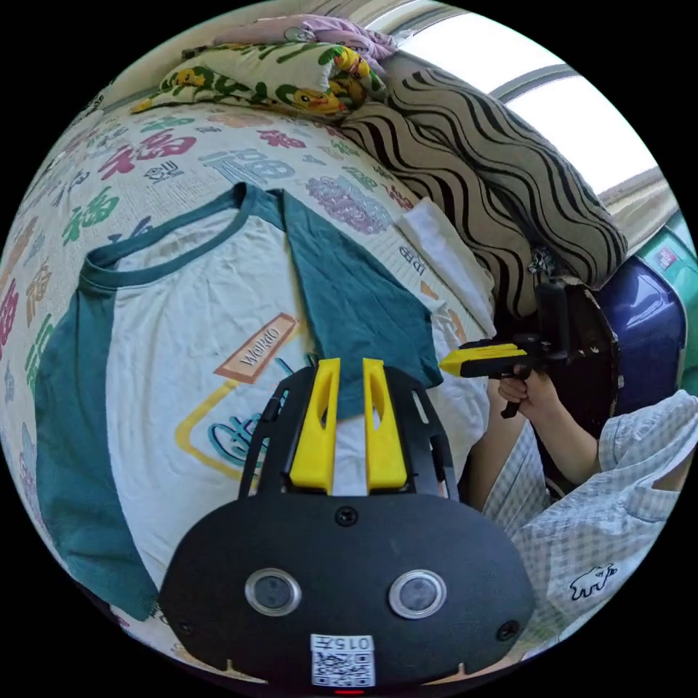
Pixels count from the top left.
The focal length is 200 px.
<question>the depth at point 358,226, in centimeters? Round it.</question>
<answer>About 32 cm.</answer>
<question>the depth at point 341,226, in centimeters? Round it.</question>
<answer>About 30 cm.</answer>
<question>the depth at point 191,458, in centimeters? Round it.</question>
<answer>About 12 cm.</answer>
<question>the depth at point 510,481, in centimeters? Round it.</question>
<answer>About 30 cm.</answer>
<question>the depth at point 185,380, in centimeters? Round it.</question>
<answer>About 13 cm.</answer>
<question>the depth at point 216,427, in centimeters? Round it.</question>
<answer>About 13 cm.</answer>
